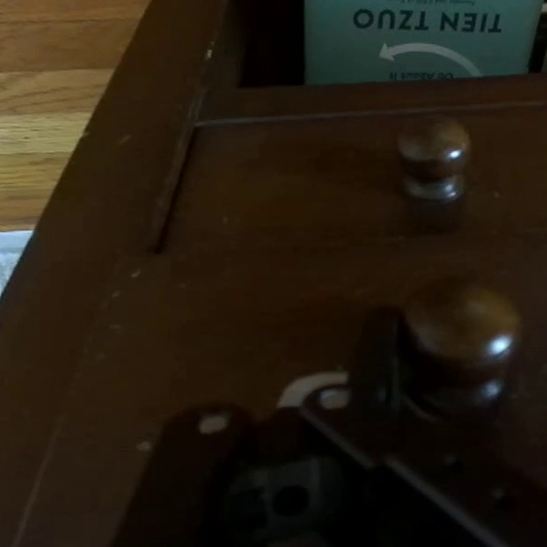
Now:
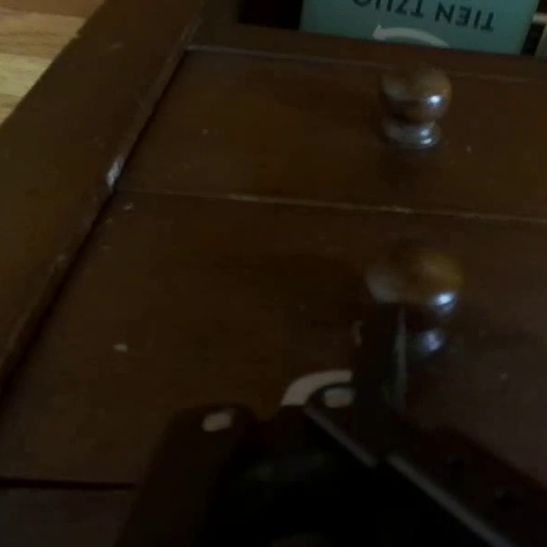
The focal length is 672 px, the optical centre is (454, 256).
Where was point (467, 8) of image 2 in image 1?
[472, 14]
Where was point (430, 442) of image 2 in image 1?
on the gripper
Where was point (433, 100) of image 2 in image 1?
[454, 155]
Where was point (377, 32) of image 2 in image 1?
[383, 52]
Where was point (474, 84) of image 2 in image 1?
[493, 117]
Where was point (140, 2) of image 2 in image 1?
[143, 84]
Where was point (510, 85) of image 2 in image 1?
[530, 112]
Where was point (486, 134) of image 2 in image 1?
[511, 175]
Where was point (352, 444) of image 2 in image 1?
on the gripper
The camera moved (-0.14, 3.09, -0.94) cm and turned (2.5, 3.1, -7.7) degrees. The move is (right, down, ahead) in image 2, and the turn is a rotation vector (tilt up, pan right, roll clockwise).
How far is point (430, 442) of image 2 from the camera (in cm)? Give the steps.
Same point in image 1: it moves with the camera, so can't triangulate
Depth by eye ≈ 9.5 cm
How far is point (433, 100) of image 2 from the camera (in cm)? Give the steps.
Same point in image 1: (454, 155)
Lens distortion: small
With the camera's turn undone = (454, 155) rotated by (-2.5, -3.1, 7.7) degrees = (429, 183)
Shift in y = 183 - 100 = 83 px
Pixels from centre = 183 - 256 = -73 px
Depth = (focal length × move down - pixels from centre × move ahead) / shift = (672 × 3.09 - (-73) × (-0.94)) / 83 = (2076.48 - 68.62) / 83 = 2007.86 / 83 = 24.2 cm
